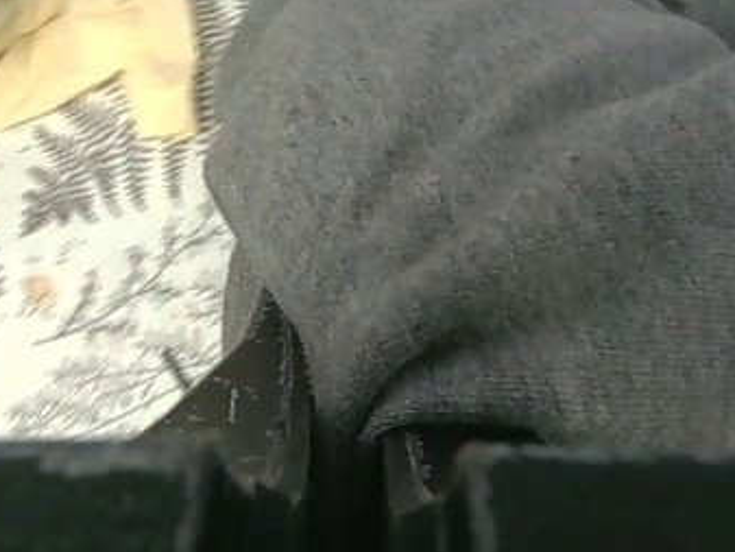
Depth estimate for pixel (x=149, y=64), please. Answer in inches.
About 14.6 inches.
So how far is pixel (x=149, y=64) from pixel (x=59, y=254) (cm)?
About 9.7 centimeters.
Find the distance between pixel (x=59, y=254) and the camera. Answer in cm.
About 39.1 centimeters.
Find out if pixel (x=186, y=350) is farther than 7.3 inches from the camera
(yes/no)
Yes.
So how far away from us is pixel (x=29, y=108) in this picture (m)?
About 0.399 meters.
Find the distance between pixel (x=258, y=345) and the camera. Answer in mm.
About 111 millimeters.
